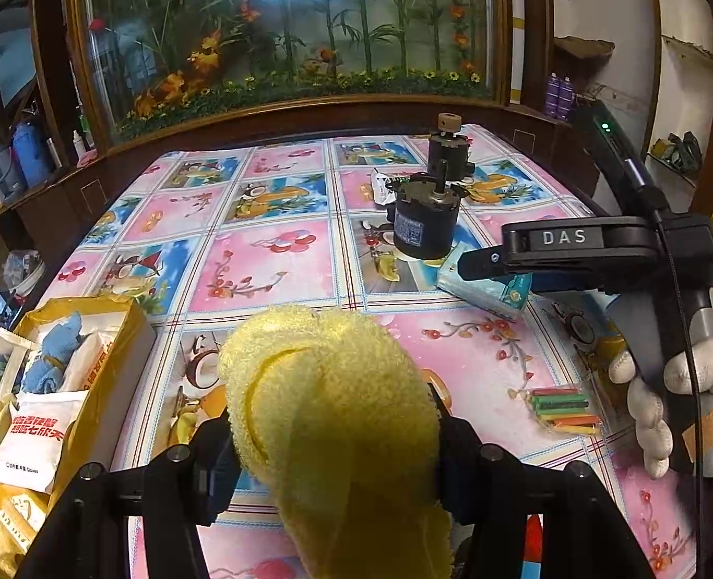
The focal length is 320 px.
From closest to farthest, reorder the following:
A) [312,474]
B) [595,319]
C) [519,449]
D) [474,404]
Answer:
[312,474], [519,449], [474,404], [595,319]

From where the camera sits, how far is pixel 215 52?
0.921m

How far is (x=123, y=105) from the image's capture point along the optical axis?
0.977 meters

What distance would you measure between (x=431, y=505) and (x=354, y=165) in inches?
18.60

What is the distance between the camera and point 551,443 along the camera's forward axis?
157 millimetres

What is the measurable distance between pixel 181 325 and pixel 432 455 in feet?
0.755

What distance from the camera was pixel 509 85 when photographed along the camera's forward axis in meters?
1.118

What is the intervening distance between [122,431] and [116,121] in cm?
152.4

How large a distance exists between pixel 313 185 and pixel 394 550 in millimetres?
420

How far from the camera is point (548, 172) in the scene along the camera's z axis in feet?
1.410

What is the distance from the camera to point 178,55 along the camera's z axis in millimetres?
889

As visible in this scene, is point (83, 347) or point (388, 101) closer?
point (83, 347)

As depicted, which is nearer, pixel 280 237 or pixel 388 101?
pixel 280 237

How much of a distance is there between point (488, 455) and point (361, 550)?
4.5 centimetres

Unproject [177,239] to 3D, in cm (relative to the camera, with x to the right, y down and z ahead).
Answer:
(-21.2, -6.2, 33.8)

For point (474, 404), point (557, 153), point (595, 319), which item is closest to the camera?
point (474, 404)

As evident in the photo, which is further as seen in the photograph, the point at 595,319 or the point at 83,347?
the point at 595,319

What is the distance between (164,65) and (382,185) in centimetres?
125.4

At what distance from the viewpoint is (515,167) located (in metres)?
0.436

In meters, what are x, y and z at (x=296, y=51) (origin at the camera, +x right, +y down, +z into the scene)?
(-0.220, -0.965, 1.022)

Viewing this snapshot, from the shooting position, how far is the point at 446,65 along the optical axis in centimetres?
111.9

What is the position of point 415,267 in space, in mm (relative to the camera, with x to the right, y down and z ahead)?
(52, -20, 283)

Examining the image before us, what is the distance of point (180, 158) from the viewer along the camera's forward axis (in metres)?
0.538
